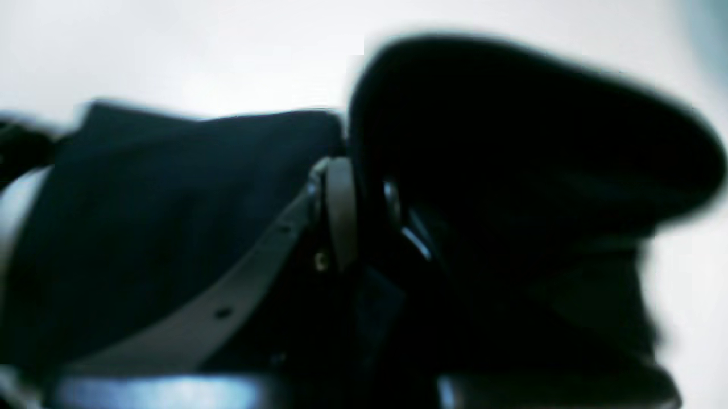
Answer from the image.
1. Which one is closer up, point column 604, row 46 or point column 686, row 312?
A) point column 686, row 312
B) point column 604, row 46
A) point column 686, row 312
2. Range to point column 703, row 40?
A) 8 inches
B) 12 inches
B) 12 inches
3. In terms of distance from the camera, by what margin does point column 191, row 117 exceed point column 625, row 287?
A) 2 inches
B) 4 inches
A) 2 inches
4. Could you work out the distance between point column 272, row 30 and point column 604, row 46?
A) 6 inches
B) 12 inches
C) 8 inches
B) 12 inches
5. How far away does point column 150, row 80 sit from the point where this was shot?
A) 11 inches
B) 19 inches
A) 11 inches
6. Give me the range from the camera to point column 272, row 30.
A) 6 inches
B) 12 inches
B) 12 inches
